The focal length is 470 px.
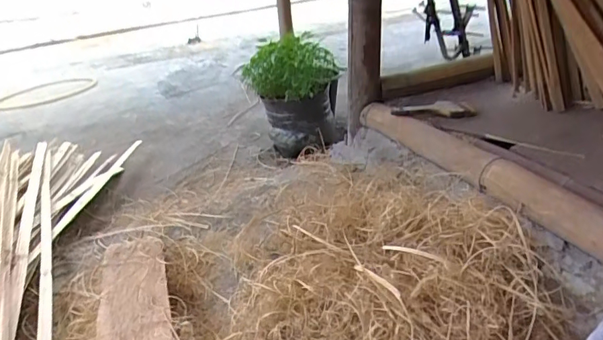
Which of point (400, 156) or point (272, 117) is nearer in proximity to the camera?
point (400, 156)

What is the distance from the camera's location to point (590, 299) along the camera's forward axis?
78.0 cm

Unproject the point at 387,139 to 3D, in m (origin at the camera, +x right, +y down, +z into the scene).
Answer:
(0.229, -0.082, 1.251)

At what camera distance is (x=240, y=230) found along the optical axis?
1080 mm

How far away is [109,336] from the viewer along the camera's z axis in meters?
0.76

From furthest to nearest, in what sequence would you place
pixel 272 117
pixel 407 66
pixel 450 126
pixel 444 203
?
pixel 407 66, pixel 272 117, pixel 450 126, pixel 444 203

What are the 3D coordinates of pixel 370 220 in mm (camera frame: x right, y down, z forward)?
(148, 108, 998)

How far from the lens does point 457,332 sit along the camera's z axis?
2.456ft

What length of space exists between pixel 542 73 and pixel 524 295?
742 millimetres

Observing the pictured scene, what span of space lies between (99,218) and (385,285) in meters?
0.90

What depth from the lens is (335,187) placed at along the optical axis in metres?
1.11

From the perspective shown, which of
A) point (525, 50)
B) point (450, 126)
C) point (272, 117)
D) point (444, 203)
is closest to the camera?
point (444, 203)

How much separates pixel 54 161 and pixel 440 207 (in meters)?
1.16

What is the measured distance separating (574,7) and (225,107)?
1401mm

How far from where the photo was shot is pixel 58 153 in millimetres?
1499

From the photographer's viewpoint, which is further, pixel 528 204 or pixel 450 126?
pixel 450 126

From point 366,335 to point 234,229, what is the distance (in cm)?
45.3

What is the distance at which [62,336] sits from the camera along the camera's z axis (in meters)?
0.86

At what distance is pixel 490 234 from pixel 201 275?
1.913ft

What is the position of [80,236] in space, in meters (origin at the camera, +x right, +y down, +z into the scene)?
(-0.565, 0.171, 1.193)

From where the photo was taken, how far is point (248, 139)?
177.8 cm

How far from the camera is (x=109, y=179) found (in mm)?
1486

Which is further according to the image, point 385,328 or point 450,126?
point 450,126
